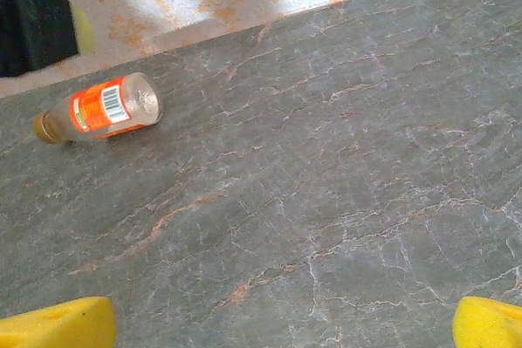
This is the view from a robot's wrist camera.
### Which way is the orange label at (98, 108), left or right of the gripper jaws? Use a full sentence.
The lateral correction needed for the orange label at (98, 108) is to the left.

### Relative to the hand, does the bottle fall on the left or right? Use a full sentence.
For alignment with the bottle, the direction of travel is left.

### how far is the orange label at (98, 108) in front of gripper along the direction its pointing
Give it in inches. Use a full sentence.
Ignoring sideways offset, the orange label at (98, 108) is ahead of the fingertips along the gripper's axis by 12.0 in.

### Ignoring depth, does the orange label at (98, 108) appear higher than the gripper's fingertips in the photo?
Yes.

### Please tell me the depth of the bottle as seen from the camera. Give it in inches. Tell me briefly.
Measured from the camera, the bottle is 14.6 in away.

